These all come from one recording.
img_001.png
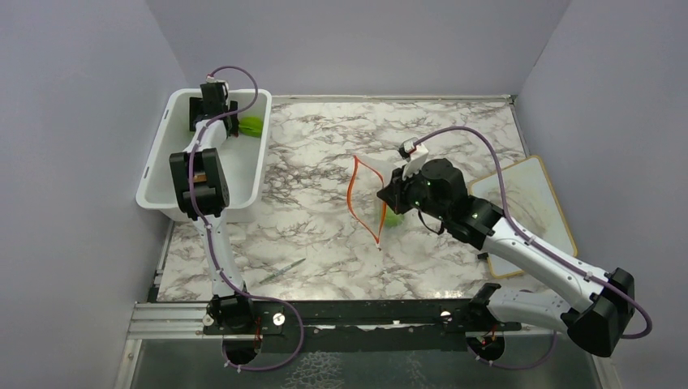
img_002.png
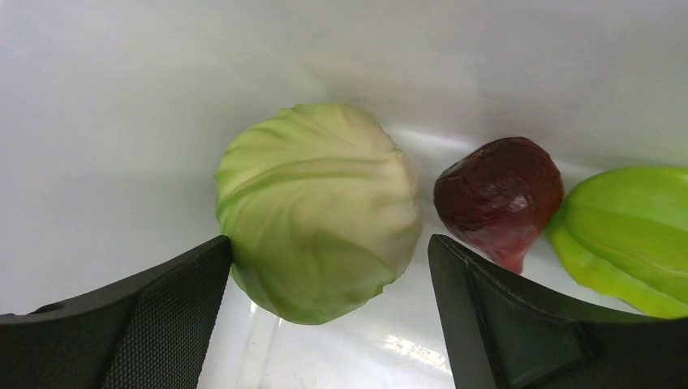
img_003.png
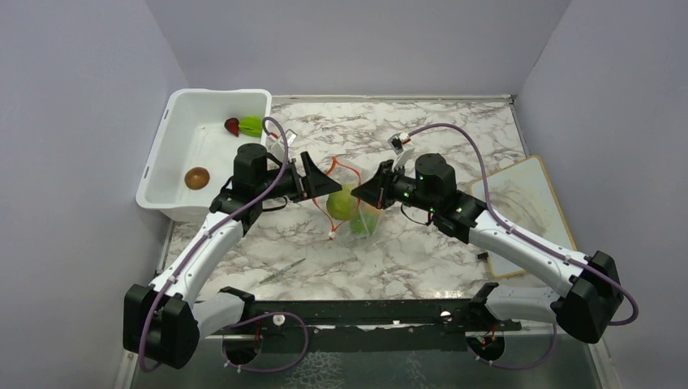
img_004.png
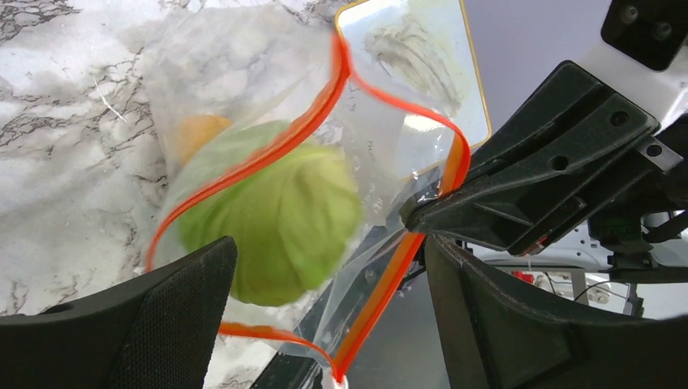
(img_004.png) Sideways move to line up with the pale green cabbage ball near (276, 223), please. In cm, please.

2.7 centimetres left

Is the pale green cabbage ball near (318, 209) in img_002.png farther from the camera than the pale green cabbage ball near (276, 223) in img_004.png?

No

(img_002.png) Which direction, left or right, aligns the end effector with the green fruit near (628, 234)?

Right

